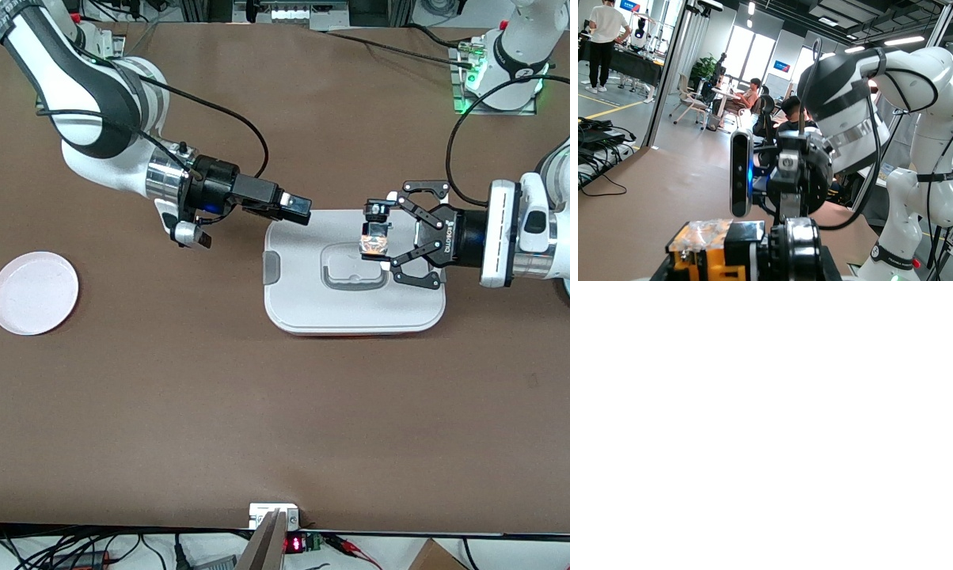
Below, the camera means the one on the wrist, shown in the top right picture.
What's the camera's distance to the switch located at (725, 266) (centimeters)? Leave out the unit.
12

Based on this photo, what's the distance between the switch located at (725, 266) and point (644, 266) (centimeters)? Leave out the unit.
70

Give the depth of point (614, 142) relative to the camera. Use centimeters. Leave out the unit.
133

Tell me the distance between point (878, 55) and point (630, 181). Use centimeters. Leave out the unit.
98

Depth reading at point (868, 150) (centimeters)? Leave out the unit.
44

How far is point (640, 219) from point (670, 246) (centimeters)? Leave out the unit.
86

